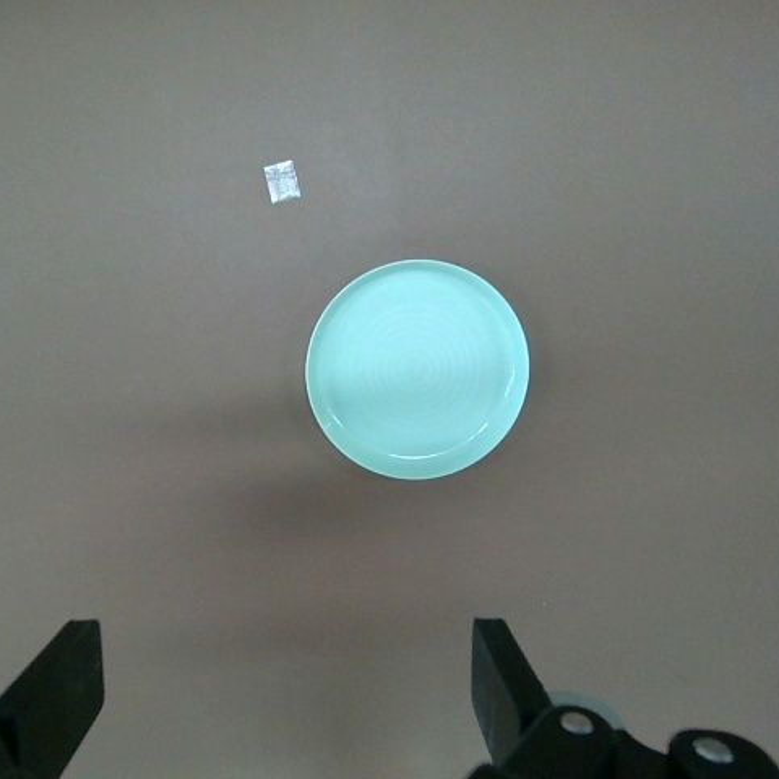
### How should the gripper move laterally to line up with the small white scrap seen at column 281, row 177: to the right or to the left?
left

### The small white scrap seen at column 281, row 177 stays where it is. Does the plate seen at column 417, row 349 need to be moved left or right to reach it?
left

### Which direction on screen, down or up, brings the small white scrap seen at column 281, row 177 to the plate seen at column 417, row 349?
down

